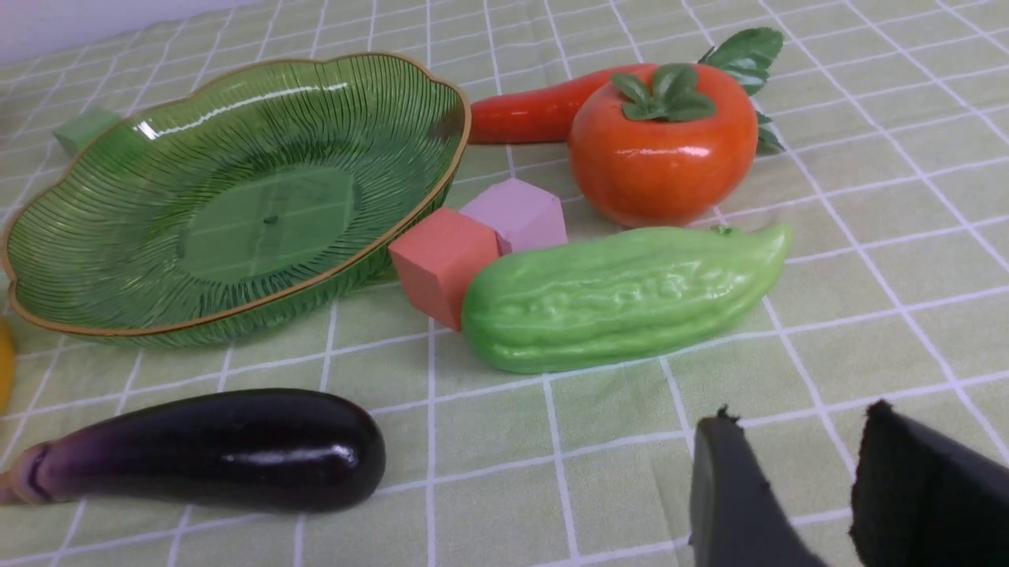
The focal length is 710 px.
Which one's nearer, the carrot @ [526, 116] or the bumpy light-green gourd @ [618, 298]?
The bumpy light-green gourd is in front.
